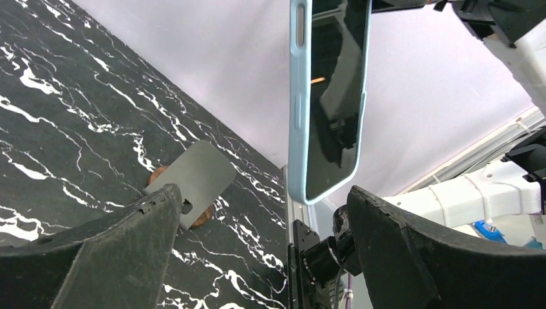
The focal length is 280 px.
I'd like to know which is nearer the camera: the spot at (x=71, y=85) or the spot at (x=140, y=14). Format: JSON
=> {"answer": "spot at (x=71, y=85)"}
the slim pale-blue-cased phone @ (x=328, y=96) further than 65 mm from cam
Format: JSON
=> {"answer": true}
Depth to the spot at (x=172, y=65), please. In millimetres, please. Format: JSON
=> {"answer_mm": 562}
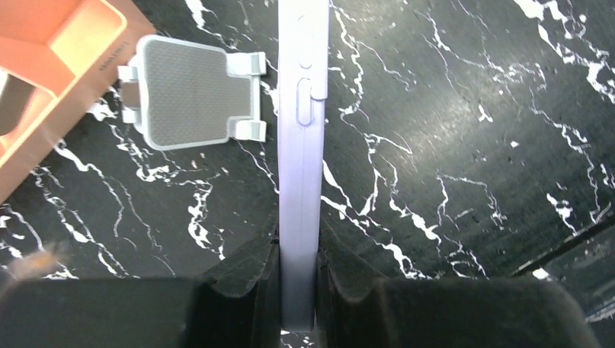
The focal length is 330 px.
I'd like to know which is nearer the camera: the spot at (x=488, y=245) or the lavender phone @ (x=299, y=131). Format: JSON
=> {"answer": "lavender phone @ (x=299, y=131)"}
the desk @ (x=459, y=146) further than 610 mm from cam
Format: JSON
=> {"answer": false}
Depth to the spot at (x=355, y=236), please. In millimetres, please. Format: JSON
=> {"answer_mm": 294}
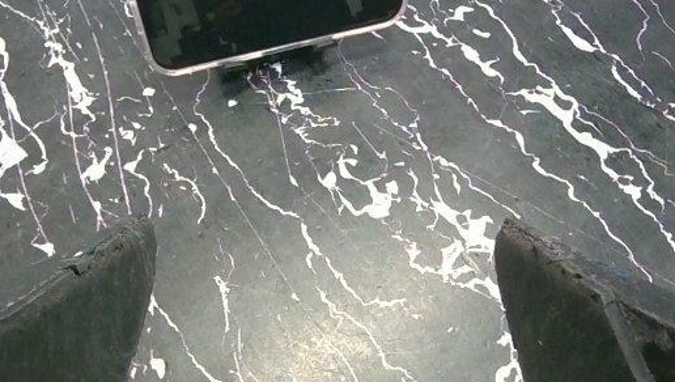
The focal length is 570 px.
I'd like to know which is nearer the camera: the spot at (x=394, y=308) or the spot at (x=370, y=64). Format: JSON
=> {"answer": "spot at (x=394, y=308)"}
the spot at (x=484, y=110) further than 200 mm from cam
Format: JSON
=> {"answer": true}
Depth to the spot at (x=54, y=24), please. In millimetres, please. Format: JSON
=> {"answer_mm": 341}
